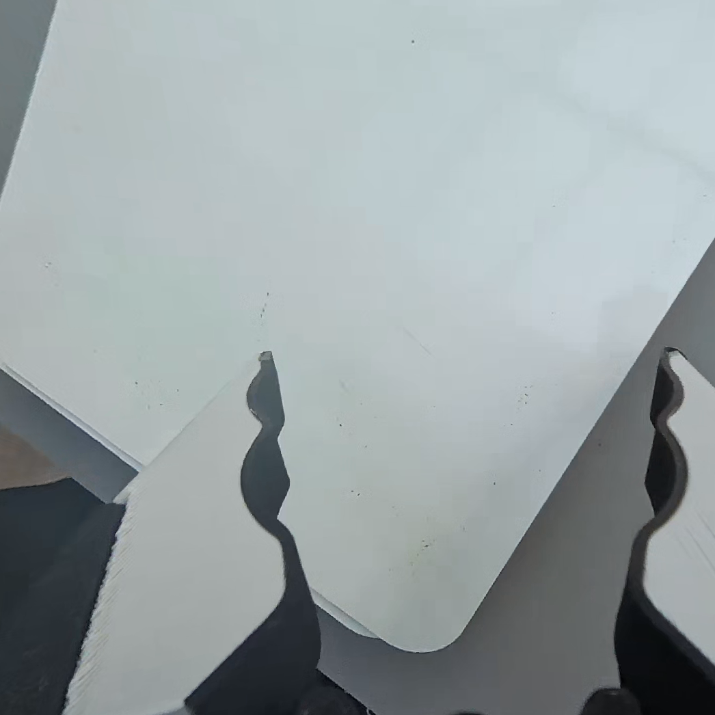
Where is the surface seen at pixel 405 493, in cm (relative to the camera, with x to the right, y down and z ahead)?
(1.8, 4.7, 18.2)

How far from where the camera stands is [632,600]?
6.4 cm

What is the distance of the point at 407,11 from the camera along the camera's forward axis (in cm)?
17.6

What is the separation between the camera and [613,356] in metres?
0.15

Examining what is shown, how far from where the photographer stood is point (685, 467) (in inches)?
3.26

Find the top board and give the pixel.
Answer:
(419, 104)

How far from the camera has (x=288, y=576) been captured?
75 millimetres

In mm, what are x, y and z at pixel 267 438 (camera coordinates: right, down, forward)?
(-15, 16, 104)

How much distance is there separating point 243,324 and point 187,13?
10.5 cm

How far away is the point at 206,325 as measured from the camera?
0.22 meters

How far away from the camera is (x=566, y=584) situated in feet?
0.64

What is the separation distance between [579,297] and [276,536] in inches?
4.52

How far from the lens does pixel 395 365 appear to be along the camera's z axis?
0.18m
